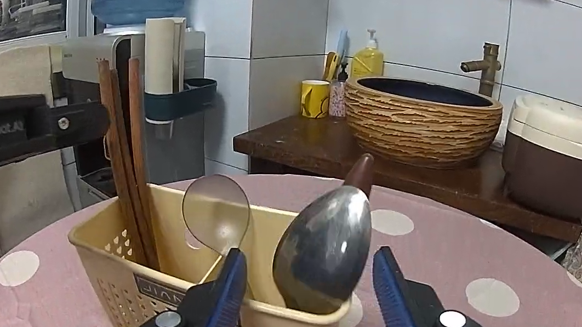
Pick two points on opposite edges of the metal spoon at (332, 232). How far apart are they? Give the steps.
True size ~ 3.2 cm
Edges: (293, 220), (370, 245)
Size in pixels = sqrt((370 - 293)**2 + (245 - 220)**2) = 81 px
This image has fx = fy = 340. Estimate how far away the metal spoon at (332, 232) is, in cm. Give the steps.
Depth = focal length * true size / size in pixels = 340 * 3.2 / 81 = 13.4 cm
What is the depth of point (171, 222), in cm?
19.8
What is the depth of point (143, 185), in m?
0.19
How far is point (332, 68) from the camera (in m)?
1.03
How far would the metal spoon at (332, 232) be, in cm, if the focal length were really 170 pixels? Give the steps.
Depth = focal length * true size / size in pixels = 170 * 3.2 / 81 = 6.7 cm
